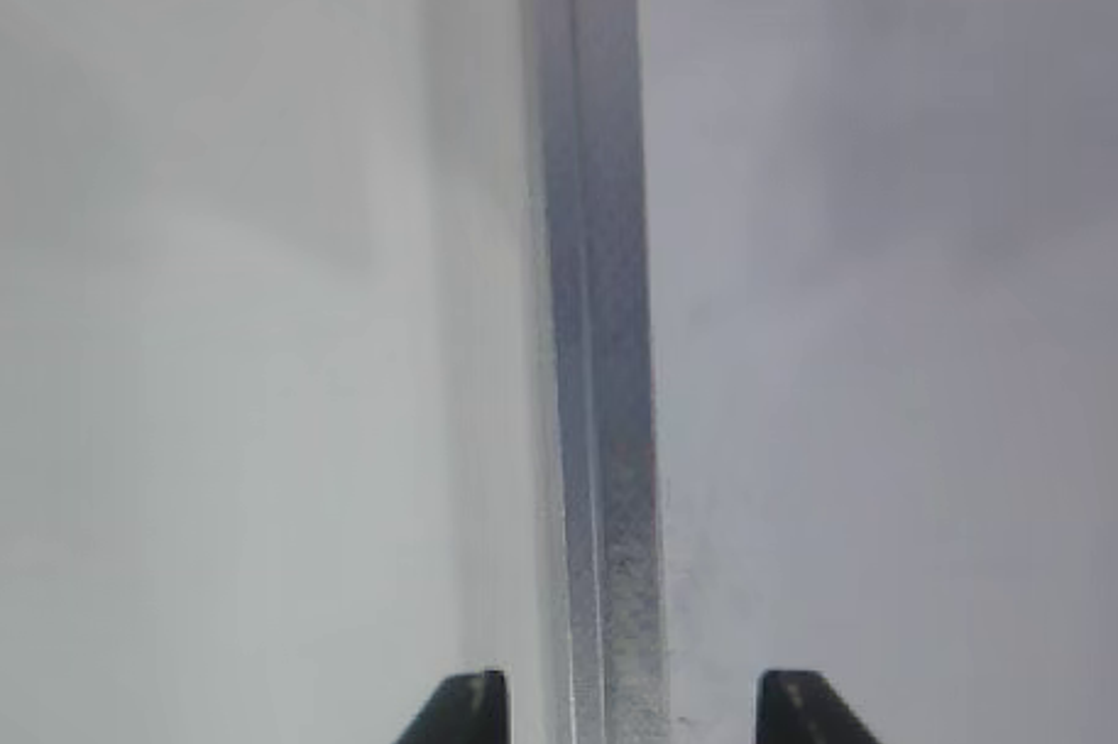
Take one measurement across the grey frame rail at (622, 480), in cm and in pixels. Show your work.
Actual span ≈ 1.6 cm
Edges: (562, 483), (657, 479)
Apparent span = √((657 − 562)² + (483 − 479)²) = 95 px
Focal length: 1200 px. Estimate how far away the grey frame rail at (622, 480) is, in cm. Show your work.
Distance = focal length × actual span / apparent span = 1200 × 1.6 / 95 = 20.2 cm
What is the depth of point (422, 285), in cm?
19.4
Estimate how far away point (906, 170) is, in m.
0.205
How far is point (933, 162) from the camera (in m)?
0.206
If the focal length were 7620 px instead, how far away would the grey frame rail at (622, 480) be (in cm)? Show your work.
Distance = focal length × actual span / apparent span = 7620 × 1.6 / 95 = 128.3 cm
